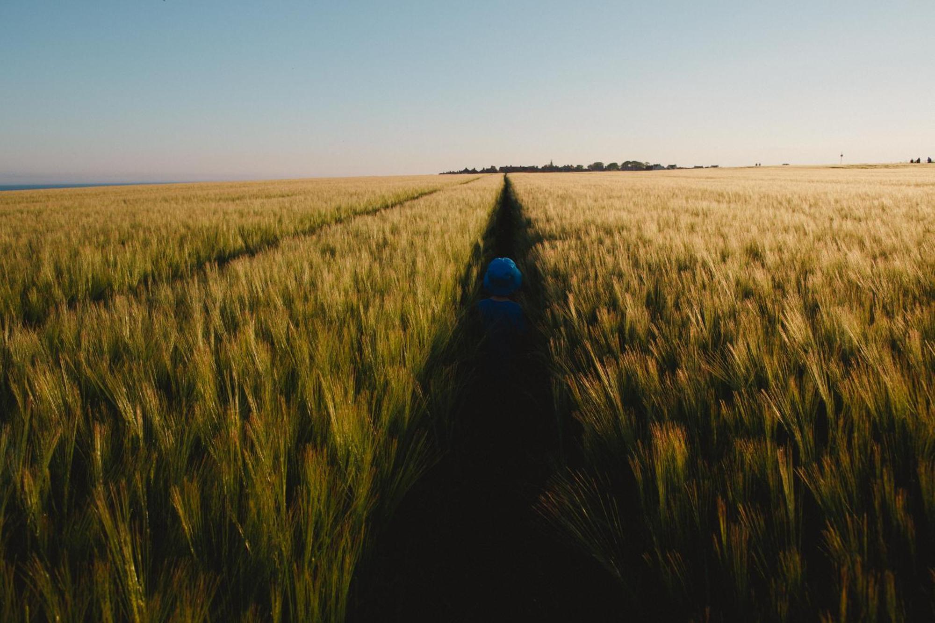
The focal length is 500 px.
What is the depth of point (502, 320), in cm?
298.5
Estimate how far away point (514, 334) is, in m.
2.99
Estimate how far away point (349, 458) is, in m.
1.50
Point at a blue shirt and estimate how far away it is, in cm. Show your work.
Pixel: (502, 325)
Endpoints: (495, 300), (509, 357)
Apparent size = √((509 − 495)² + (357 − 300)²) = 59 px
Actual size ≈ 35.0 cm
Distance from the camera = focal length × actual size / apparent size = 500 × 35.0 / 59 = 296.6 cm
